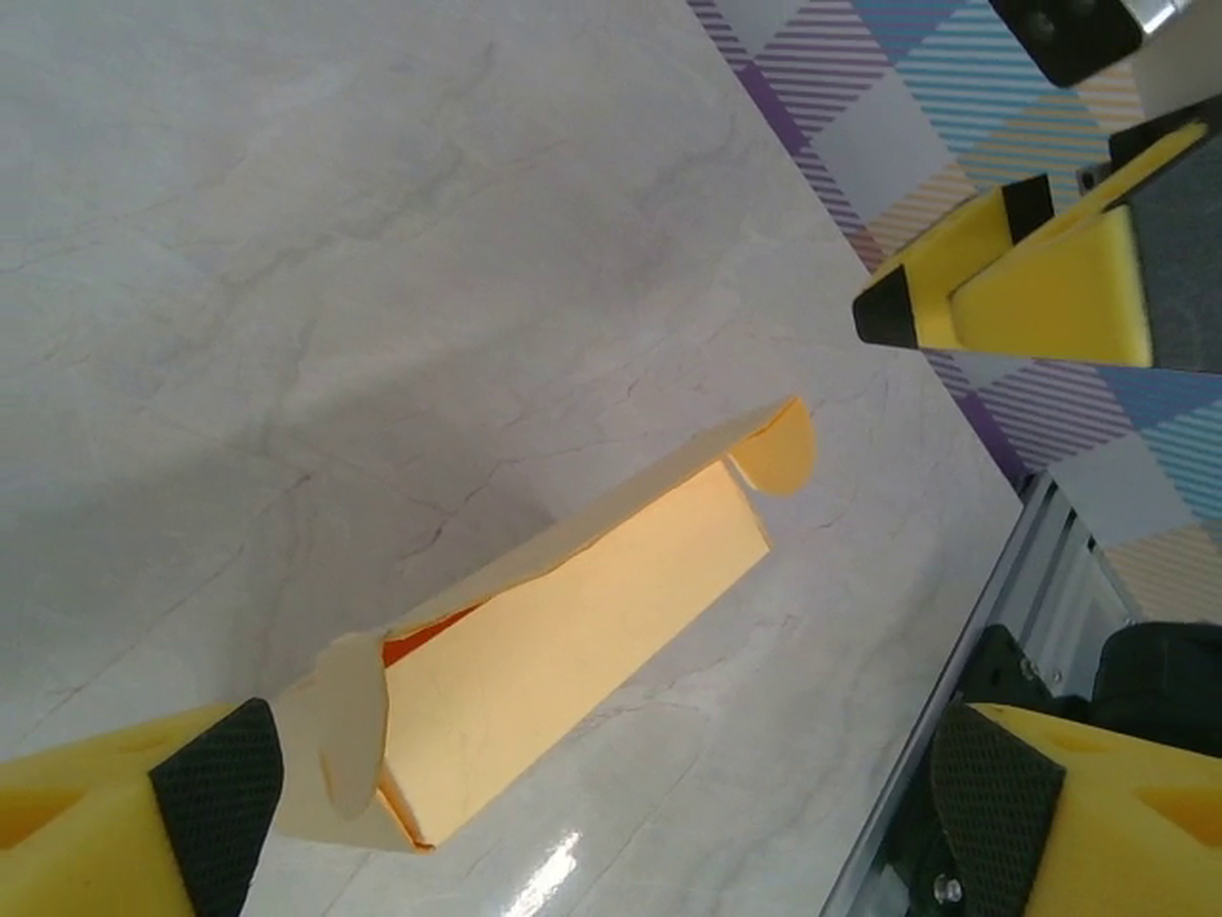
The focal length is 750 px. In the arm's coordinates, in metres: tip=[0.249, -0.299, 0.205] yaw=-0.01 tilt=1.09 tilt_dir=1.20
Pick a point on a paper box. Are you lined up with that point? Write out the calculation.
Paper box: at (413, 721)
Spot straight below the gripper: (380, 802)
Offset right in the image ≈ 0.004 m
Offset up in the image ≈ 0.016 m
Image right, in the arm's axes = (cos(yaw), sin(yaw)) = (cos(-0.01), sin(-0.01)) = (1.000, -0.010)
Image up, in the arm's axes = (-sin(yaw), cos(yaw)) = (0.010, 1.000)
Move = offset right × image right + offset up × image up = 0.004 × (1.000, -0.010) + 0.016 × (0.010, 1.000) = (0.004, 0.016) m
New position = tip + move = (0.249, -0.299) + (0.004, 0.016) = (0.253, -0.283) m
Distance to move = √(0.004² + 0.016²) = 0.016 m
Lined up (within 0.02 m)? 0.016 < 0.02, so yes
